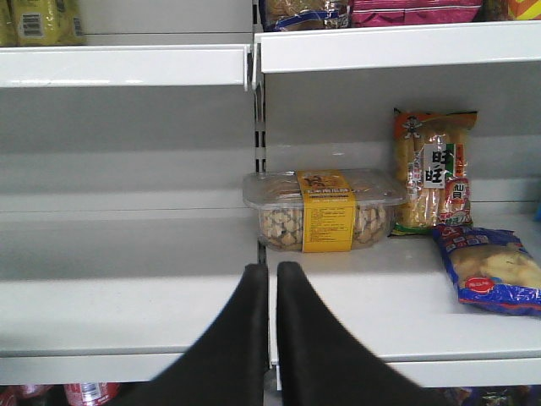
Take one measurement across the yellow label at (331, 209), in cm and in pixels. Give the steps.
Real span ≈ 6.9 cm
Edges: (304, 211), (354, 209)
Apparent span = √((354 − 304)² + (211 − 209)²) = 50 px
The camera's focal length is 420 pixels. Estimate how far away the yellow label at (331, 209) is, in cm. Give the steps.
Depth = focal length × real span ÷ apparent span = 420 × 6.9 ÷ 50 = 58.0 cm
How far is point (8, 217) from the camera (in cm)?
75.9
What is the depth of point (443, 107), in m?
0.691
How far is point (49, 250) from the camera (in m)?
0.659
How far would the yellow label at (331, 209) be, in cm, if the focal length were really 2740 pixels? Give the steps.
Depth = focal length × real span ÷ apparent span = 2740 × 6.9 ÷ 50 = 378.1 cm
